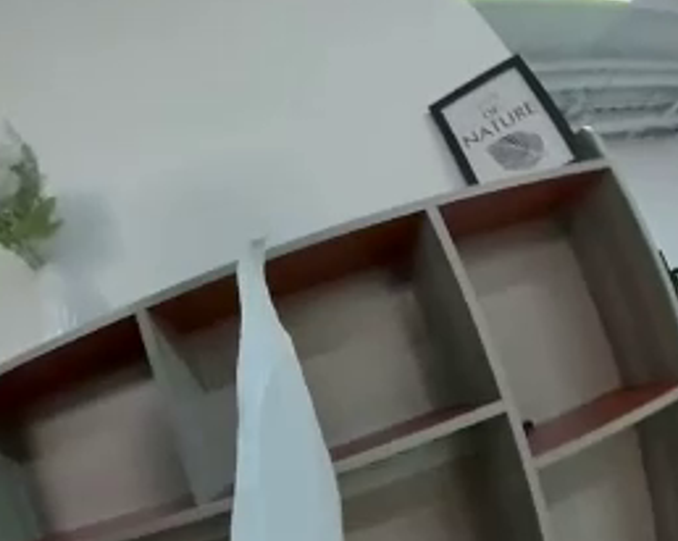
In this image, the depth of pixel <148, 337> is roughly 0.368 meters.
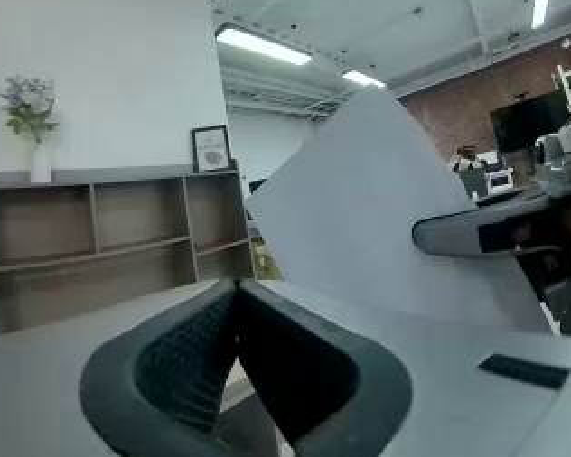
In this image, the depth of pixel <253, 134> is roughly 5.222 meters.
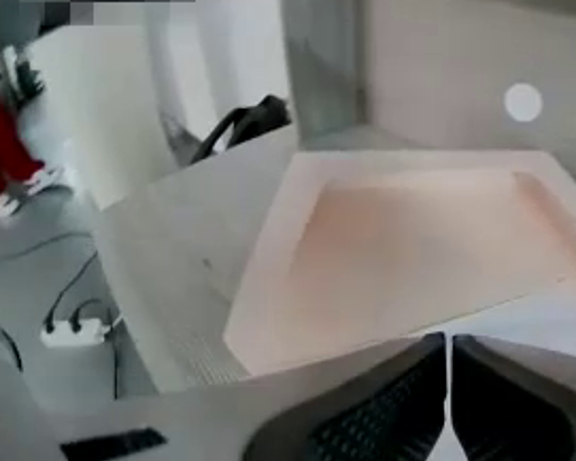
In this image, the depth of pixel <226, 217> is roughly 0.422 meters.
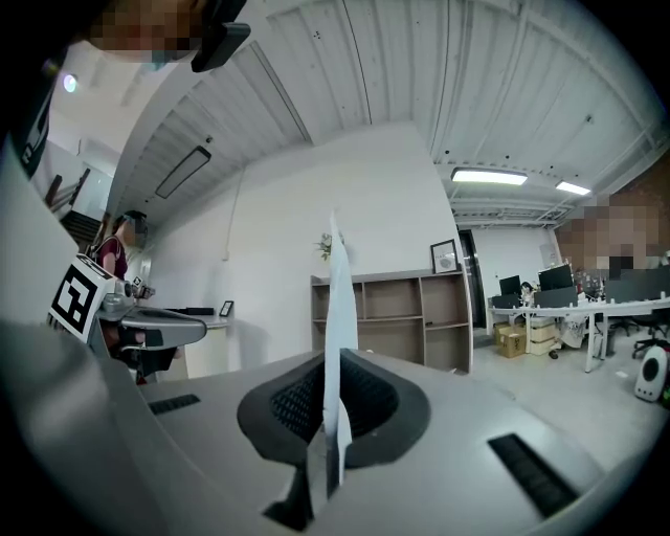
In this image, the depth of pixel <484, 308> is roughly 3.265 meters.
